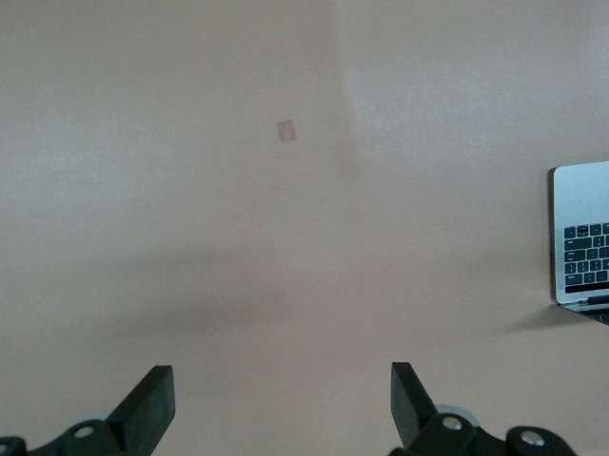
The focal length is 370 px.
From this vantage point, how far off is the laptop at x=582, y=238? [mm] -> 549 millimeters
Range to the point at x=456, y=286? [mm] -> 567 millimeters
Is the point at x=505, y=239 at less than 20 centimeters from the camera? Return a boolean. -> false
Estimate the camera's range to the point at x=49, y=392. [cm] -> 59.8 centimeters
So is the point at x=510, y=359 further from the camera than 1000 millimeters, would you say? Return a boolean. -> false
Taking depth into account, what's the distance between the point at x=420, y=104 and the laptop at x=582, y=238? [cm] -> 31.9 centimeters
